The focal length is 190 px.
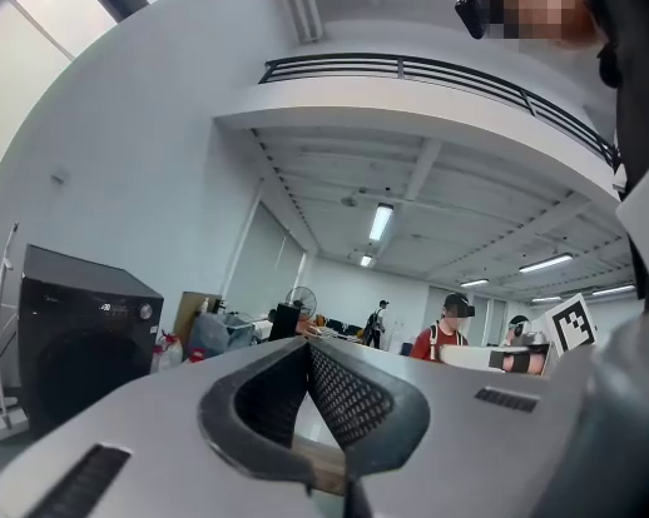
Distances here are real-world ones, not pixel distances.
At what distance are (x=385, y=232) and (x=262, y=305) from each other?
299.3 cm

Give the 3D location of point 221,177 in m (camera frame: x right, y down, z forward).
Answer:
(-1.081, -0.863, 1.698)

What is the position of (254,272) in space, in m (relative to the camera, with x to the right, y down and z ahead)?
(-1.260, 0.252, 3.284)

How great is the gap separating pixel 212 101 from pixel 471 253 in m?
4.987

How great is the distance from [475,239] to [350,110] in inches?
129.37

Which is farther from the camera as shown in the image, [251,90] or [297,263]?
[297,263]

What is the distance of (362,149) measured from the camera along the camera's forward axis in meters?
1.850

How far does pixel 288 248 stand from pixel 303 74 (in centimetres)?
366.9

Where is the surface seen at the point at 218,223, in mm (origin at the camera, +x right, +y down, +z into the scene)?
(-1166, -388, 1863)

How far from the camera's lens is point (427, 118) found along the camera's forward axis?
103.6cm

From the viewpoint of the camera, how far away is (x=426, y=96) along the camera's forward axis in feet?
3.432

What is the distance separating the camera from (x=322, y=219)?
401.8 centimetres

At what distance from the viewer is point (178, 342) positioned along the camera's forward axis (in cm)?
117.3

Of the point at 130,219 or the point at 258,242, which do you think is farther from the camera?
the point at 258,242

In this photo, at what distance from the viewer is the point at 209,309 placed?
191.7 cm

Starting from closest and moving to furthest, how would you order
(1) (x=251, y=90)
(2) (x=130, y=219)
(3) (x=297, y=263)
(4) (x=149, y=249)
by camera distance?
(2) (x=130, y=219) → (4) (x=149, y=249) → (1) (x=251, y=90) → (3) (x=297, y=263)

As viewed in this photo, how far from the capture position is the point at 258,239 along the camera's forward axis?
3148mm

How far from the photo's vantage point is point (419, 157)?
1.672 m

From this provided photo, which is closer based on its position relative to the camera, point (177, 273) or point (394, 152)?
point (177, 273)

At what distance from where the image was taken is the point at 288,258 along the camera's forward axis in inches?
190.16

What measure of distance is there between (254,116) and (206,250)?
4.680 feet

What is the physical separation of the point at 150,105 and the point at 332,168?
6.622ft

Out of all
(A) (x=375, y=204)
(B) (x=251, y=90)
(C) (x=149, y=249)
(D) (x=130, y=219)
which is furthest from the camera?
(A) (x=375, y=204)
